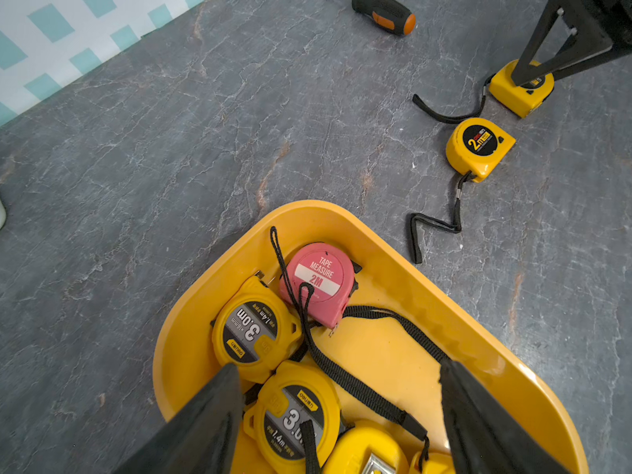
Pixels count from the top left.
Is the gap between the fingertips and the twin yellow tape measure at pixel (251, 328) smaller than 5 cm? nope
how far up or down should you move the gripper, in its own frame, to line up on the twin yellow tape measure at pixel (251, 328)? 6.1 cm down
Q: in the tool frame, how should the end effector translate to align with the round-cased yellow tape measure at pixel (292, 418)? 2.9 cm to the left / 9.5 cm down
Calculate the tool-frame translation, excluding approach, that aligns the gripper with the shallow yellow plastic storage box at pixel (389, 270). 3.9 cm to the right / 2.7 cm down
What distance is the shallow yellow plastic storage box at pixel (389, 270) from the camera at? 19.8 cm
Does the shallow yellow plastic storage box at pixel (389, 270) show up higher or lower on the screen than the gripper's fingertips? higher
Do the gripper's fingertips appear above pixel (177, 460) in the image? yep
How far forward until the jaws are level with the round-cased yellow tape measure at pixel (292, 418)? 4.1 cm
